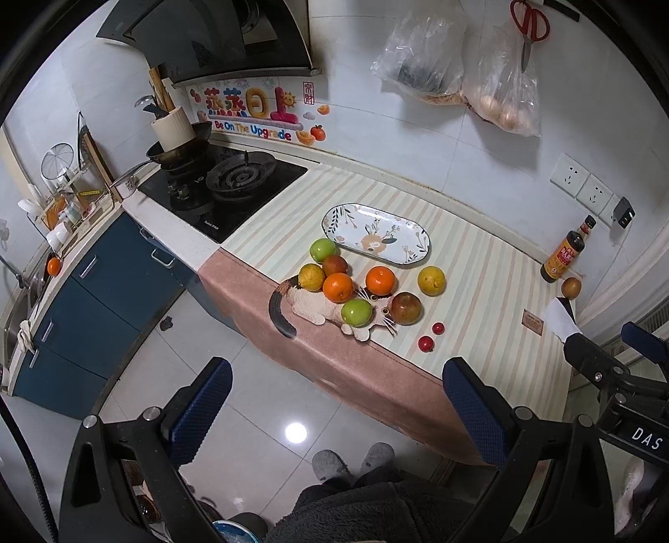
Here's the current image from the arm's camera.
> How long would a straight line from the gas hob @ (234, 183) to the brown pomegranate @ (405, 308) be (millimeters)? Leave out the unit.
655
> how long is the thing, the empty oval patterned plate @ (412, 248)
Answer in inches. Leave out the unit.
11.1
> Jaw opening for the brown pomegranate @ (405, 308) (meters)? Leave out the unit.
0.071
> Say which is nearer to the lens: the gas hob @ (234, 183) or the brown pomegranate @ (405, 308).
brown pomegranate
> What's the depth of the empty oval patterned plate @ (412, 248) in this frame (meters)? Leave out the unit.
0.615
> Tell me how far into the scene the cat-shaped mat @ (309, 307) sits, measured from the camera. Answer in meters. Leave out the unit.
0.541
